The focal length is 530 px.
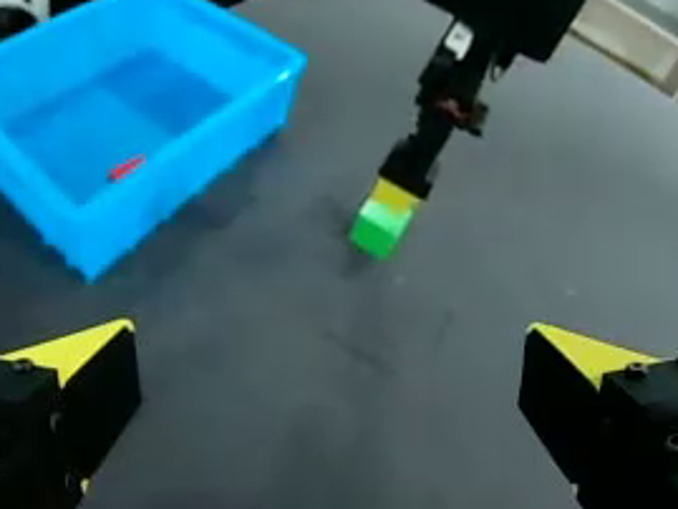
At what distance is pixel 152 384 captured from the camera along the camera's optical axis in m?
0.279

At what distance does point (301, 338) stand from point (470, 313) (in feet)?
0.408

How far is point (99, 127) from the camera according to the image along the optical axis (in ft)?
1.236

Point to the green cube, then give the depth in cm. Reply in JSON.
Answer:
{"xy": [379, 225], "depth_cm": 36.3}

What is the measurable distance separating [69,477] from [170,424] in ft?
0.670

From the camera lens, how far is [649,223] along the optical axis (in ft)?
1.654

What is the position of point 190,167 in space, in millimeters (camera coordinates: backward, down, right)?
(-333, -54, -97)

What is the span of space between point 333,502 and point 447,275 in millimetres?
188

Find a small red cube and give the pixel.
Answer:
(124, 167)

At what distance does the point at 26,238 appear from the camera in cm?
30.5

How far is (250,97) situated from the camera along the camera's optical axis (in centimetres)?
34.2

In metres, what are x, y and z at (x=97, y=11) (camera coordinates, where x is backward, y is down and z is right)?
(-0.362, -0.187, -0.197)

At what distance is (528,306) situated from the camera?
1.280 feet

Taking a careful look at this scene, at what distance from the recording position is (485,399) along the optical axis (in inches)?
13.07

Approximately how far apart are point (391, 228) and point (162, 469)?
21.5cm

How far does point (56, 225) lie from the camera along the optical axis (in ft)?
0.897

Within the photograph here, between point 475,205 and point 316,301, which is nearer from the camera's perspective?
point 316,301

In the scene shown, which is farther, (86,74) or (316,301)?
(86,74)

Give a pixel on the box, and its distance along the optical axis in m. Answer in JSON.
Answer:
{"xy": [119, 114], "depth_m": 0.391}

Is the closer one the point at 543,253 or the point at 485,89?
the point at 543,253
